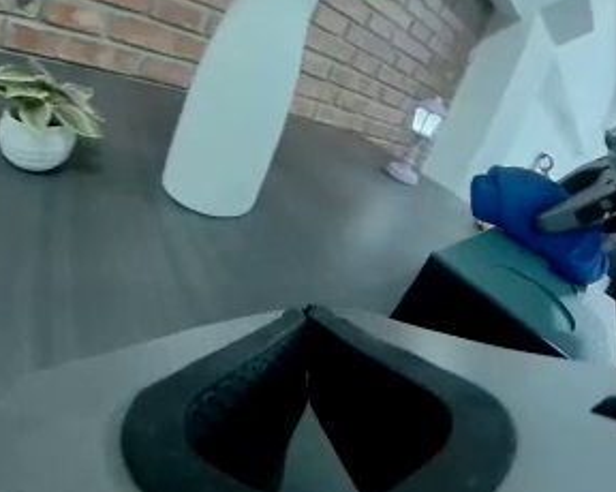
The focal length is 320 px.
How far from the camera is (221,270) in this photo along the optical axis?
0.232m

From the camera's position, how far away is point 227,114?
230 mm

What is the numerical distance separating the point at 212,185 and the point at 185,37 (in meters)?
0.451

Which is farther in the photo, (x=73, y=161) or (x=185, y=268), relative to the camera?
(x=73, y=161)

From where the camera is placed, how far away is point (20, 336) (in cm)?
12.5

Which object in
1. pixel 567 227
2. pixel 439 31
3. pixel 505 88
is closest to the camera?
pixel 567 227

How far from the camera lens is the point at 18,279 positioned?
14.4 centimetres

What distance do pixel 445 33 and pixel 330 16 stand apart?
0.544 m

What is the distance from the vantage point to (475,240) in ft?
0.952

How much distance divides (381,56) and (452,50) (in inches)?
15.61

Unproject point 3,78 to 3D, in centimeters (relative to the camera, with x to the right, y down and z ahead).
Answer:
(-20.6, -9.6, 14.4)

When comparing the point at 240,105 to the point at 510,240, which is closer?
the point at 240,105

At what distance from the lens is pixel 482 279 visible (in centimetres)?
22.5

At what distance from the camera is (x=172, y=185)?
0.869 feet

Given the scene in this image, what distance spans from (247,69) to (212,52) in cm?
3.3

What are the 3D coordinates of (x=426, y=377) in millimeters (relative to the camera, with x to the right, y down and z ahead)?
(27, 31, 75)

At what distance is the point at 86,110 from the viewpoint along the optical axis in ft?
0.667

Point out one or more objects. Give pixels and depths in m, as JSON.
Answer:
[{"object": "cloth", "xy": [535, 200], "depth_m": 0.320}]
